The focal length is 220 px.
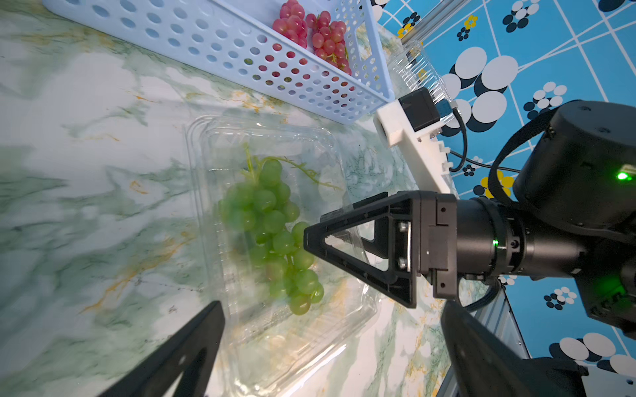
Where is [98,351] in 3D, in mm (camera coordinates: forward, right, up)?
(132, -136, -92)

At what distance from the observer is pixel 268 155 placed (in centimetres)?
25.0

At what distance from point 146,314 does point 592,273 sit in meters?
0.303

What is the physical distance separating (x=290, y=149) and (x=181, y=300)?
0.177m

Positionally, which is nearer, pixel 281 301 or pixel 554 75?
pixel 281 301

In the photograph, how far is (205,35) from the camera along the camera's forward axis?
0.622ft

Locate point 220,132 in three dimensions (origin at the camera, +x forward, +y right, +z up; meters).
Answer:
(0.221, -0.107, 0.051)

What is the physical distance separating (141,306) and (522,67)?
2.663ft

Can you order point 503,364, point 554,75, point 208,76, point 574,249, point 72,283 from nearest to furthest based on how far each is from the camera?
point 503,364
point 72,283
point 574,249
point 208,76
point 554,75

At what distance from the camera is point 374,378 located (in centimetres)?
25.4

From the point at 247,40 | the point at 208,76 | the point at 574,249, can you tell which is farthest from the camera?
the point at 208,76

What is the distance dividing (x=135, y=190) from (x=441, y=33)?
32.69 inches

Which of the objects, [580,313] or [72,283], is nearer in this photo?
[72,283]

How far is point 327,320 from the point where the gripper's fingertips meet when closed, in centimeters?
16.5

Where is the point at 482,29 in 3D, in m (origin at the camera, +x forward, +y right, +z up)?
(0.605, 0.419, 0.400)

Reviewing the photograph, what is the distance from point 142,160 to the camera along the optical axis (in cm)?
17.3

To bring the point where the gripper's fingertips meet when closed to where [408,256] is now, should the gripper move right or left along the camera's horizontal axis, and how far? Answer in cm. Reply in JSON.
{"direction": "right", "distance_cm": 4.9}

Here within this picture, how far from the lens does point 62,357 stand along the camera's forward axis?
0.123 m

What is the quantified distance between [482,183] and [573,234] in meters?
0.547

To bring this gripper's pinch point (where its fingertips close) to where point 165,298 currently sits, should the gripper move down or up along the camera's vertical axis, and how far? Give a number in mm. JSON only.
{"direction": "down", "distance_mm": 24}

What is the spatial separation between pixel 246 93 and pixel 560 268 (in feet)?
1.040

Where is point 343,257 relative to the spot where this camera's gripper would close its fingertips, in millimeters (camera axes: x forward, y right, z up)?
(59, 11, 5)

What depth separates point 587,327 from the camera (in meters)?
0.516

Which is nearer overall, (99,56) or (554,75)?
(99,56)

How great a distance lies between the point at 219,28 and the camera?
0.185 meters

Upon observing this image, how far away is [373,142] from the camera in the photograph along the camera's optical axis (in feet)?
1.341

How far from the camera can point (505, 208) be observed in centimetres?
17.4
